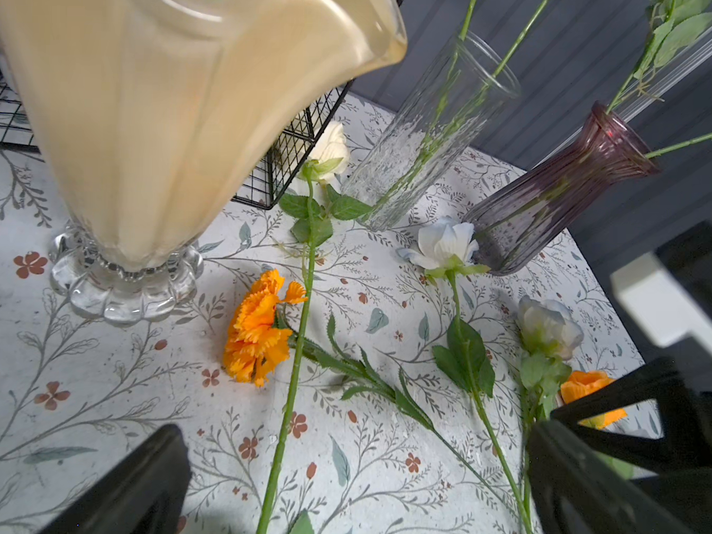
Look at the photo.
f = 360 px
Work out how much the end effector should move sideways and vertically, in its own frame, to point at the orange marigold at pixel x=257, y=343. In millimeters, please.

63 mm to the left, 74 mm down

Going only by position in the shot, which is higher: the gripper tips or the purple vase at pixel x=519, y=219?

the purple vase at pixel x=519, y=219

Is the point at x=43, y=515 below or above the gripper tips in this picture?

below

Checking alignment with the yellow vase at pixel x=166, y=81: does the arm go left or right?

left

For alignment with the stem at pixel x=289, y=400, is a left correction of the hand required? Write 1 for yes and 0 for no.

1

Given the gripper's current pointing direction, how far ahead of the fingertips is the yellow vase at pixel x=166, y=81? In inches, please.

1.7 in

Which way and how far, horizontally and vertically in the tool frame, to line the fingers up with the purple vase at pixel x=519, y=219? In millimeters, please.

212 mm to the right, 98 mm down

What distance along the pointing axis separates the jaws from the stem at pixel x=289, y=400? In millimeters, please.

108 mm

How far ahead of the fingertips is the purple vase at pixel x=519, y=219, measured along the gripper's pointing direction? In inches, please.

14.0 in

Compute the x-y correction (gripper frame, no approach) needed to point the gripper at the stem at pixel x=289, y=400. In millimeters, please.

44 mm to the left, 114 mm down

